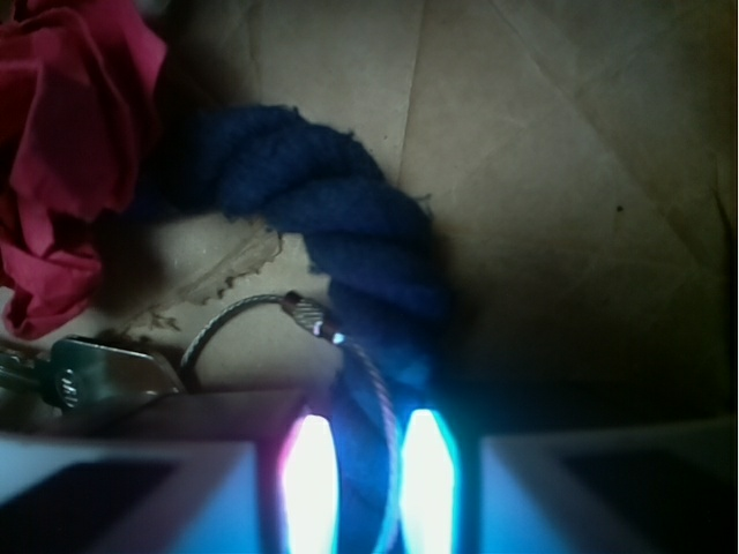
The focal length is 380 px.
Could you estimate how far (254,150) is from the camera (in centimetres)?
6.5

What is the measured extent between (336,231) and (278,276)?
14 millimetres

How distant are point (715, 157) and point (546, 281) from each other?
0.130 feet

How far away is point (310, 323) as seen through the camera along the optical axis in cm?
7.0

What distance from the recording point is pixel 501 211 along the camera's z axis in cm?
6.7

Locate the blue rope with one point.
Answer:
[346, 219]

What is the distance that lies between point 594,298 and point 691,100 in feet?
0.13

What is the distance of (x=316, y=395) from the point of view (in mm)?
72

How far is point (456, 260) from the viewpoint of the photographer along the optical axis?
2.68 inches

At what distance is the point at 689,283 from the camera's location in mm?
65

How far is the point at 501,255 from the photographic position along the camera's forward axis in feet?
0.22

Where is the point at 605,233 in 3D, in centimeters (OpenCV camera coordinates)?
(4.5, -0.9, 6.6)

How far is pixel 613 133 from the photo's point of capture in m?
0.07

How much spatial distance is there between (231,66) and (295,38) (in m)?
0.01

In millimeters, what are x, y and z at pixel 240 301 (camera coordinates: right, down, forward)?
(-21, 4, 72)
